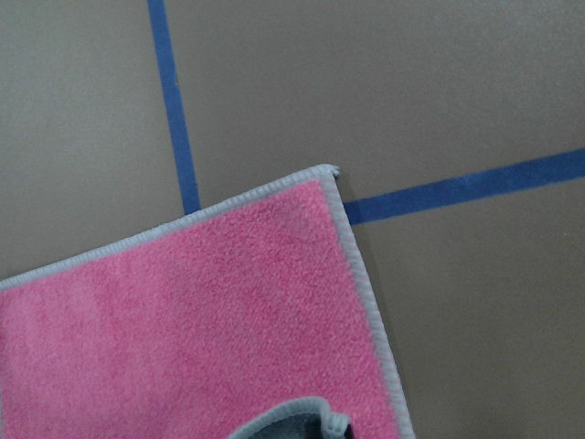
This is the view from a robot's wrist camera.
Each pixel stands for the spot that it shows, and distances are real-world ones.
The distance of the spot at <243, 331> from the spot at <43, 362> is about 0.14 m.
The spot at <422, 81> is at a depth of 0.17 m.
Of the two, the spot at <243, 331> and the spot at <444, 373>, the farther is the spot at <243, 331>.
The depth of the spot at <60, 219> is 0.25 m.
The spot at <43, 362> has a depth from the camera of 0.25 m.
